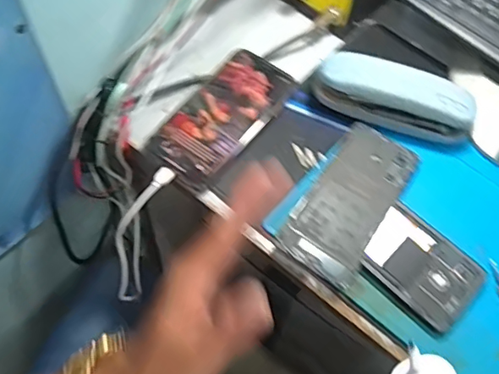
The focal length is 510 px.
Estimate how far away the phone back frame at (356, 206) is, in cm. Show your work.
Edges: (385, 137), (307, 268)
Actual size across the view ≈ 14.0 cm
Apparent size = √((385 − 307)² + (268 − 137)²) = 152 px
Depth = focal length × actual size ÷ apparent size = 510 × 14.0 ÷ 152 = 47.0 cm
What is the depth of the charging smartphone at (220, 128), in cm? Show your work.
Edges: (270, 63), (171, 166)
Actual size across the view ≈ 14.3 cm
Apparent size = √((270 − 171)² + (166 − 63)²) = 143 px
Depth = focal length × actual size ÷ apparent size = 510 × 14.3 ÷ 143 = 51.0 cm
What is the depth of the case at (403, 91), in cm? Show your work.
Edges: (315, 72), (474, 120)
Actual size across the view ≈ 16.6 cm
Apparent size = √((474 − 315)² + (120 − 72)²) = 166 px
Depth = focal length × actual size ÷ apparent size = 510 × 16.6 ÷ 166 = 51.0 cm
